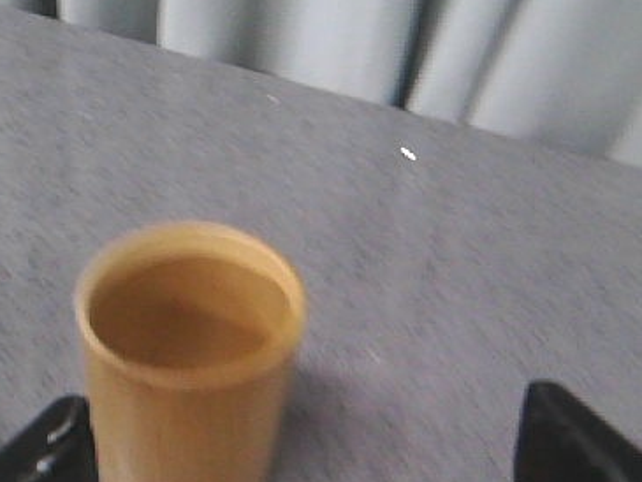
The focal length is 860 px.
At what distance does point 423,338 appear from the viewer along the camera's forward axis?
19.11 inches

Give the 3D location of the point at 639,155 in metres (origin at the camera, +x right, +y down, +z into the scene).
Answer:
(0.240, -0.065, 0.661)

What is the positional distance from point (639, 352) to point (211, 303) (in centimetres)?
27.0

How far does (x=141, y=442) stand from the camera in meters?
0.32

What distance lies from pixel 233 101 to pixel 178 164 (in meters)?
0.08

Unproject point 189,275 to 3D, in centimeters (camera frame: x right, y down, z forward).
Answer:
(-5.3, 1.4, 34.9)

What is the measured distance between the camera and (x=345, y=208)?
55.3 cm

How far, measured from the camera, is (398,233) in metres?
0.54

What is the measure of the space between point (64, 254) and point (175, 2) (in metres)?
0.23

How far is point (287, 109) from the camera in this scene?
2.029 ft

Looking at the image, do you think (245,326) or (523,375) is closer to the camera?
(245,326)

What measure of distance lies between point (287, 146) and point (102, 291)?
0.943 ft

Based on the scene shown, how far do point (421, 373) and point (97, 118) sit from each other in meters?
0.28

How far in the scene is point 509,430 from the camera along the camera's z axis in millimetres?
450

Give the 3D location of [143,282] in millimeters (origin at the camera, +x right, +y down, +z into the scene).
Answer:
(-70, 16, 341)

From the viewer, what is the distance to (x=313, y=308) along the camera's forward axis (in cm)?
49.0

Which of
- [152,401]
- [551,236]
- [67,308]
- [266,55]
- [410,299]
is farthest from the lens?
[266,55]

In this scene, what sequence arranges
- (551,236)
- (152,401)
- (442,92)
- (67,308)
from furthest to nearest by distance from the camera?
(442,92), (551,236), (67,308), (152,401)

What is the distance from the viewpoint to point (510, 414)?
1.501 feet

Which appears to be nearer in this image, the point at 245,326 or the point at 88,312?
the point at 88,312

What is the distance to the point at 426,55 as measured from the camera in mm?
620

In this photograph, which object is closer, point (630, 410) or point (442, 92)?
point (630, 410)

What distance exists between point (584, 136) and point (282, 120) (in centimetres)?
22.9
